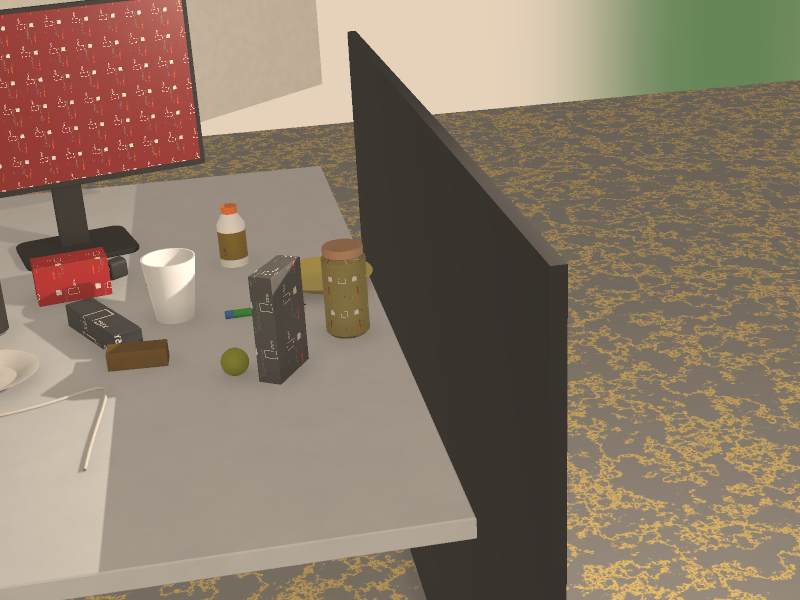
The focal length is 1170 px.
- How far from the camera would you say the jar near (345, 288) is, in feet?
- 6.0 feet.
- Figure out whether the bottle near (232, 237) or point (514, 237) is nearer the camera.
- Point (514, 237).
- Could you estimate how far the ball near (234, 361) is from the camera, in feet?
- 5.7 feet.
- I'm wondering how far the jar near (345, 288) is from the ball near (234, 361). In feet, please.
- 0.7 feet.
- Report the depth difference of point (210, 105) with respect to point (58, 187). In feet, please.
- 14.5 feet.
